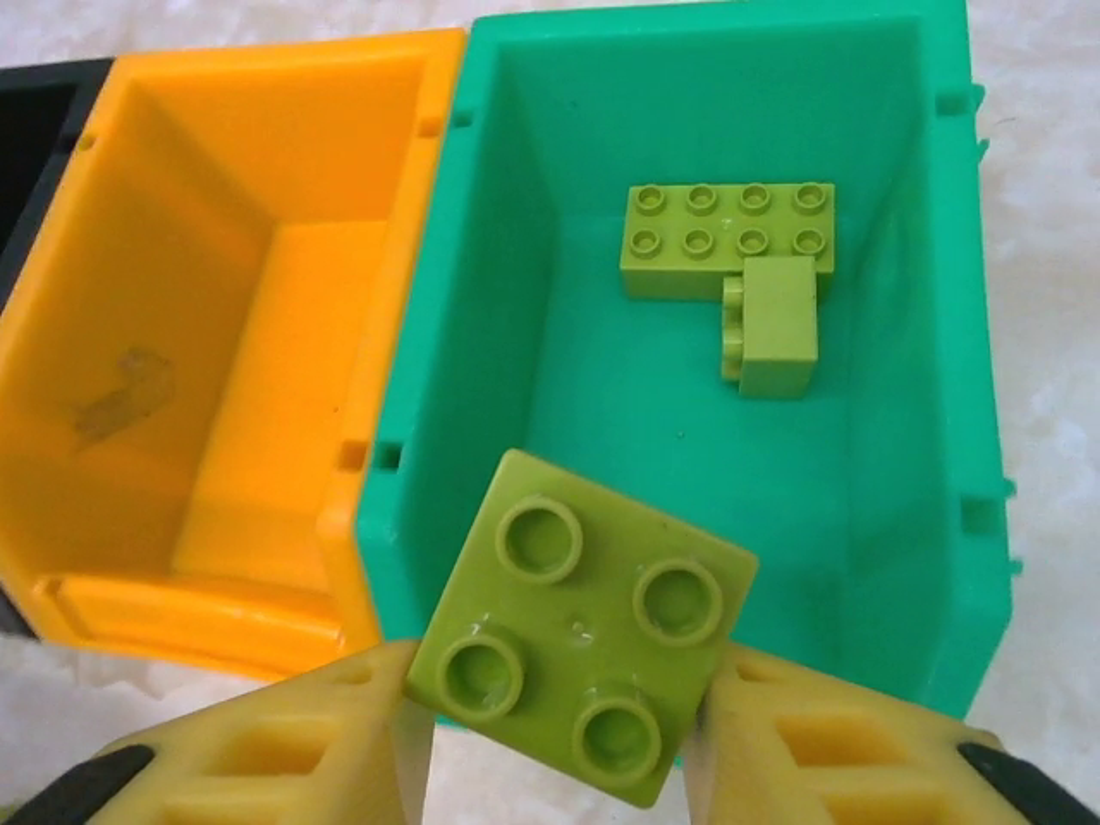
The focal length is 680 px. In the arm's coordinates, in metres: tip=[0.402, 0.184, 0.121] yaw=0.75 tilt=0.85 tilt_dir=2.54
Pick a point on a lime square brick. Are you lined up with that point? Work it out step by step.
Lime square brick: at (583, 647)
Going straight down, the gripper lands at: (554, 675)
Offset right in the image ≈ 0.008 m
Offset up in the image ≈ 0.002 m
Image right, in the arm's axes = (cos(yaw), sin(yaw)) = (cos(0.75), sin(0.75)) = (0.732, 0.682)
Image up, in the arm's axes = (-sin(yaw), cos(yaw)) = (-0.682, 0.732)
Move = offset right · image right + offset up · image up = 0.008 · (0.732, 0.682) + 0.002 · (-0.682, 0.732) = (0.004, 0.007) m
New position = tip + move = (0.402, 0.184) + (0.004, 0.007) = (0.406, 0.191) m
Distance to move = √(0.004² + 0.007²) = 0.008 m
Lined up (within 0.02 m)? 0.008 < 0.02, so yes
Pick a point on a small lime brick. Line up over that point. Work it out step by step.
Small lime brick: at (777, 329)
Going straight down, the gripper lands at: (554, 675)
Offset right in the image ≈ 0.044 m
Offset up in the image ≈ 0.087 m
Image right, in the arm's axes = (cos(yaw), sin(yaw)) = (cos(0.75), sin(0.75)) = (0.732, 0.682)
Image up, in the arm's axes = (-sin(yaw), cos(yaw)) = (-0.682, 0.732)
Move = offset right · image right + offset up · image up = 0.044 · (0.732, 0.682) + 0.087 · (-0.682, 0.732) = (-0.027, 0.094) m
New position = tip + move = (0.402, 0.184) + (-0.027, 0.094) = (0.375, 0.278) m
Distance to move = √((-0.027)² + 0.094²) = 0.098 m
Lined up before moving (within 0.02 m)? 0.098 ≥ 0.02, so no
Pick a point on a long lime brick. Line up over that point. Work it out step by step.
Long lime brick: at (731, 241)
Going straight down, the gripper lands at: (554, 675)
Offset right in the image ≈ 0.036 m
Offset up in the image ≈ 0.124 m
Image right, in the arm's axes = (cos(yaw), sin(yaw)) = (cos(0.75), sin(0.75)) = (0.732, 0.682)
Image up, in the arm's axes = (-sin(yaw), cos(yaw)) = (-0.682, 0.732)
Move = offset right · image right + offset up · image up = 0.036 · (0.732, 0.682) + 0.124 · (-0.682, 0.732) = (-0.058, 0.115) m
New position = tip + move = (0.402, 0.184) + (-0.058, 0.115) = (0.344, 0.299) m
Distance to move = √((-0.058)² + 0.115²) = 0.129 m
Lined up before moving (within 0.02 m)? 0.129 ≥ 0.02, so no
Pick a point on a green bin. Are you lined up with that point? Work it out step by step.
Green bin: at (937, 344)
Going straight down, the gripper lands at: (554, 675)
Offset right in the image ≈ 0.068 m
Offset up in the image ≈ 0.058 m
Image right, in the arm's axes = (cos(yaw), sin(yaw)) = (cos(0.75), sin(0.75)) = (0.732, 0.682)
Image up, in the arm's axes = (-sin(yaw), cos(yaw)) = (-0.682, 0.732)
Move = offset right · image right + offset up · image up = 0.068 · (0.732, 0.682) + 0.058 · (-0.682, 0.732) = (0.010, 0.089) m
New position = tip + move = (0.402, 0.184) + (0.010, 0.089) = (0.412, 0.273) m
Distance to move = √(0.010² + 0.089²) = 0.090 m
Lined up (within 0.02 m)? 0.090 ≥ 0.02, so no
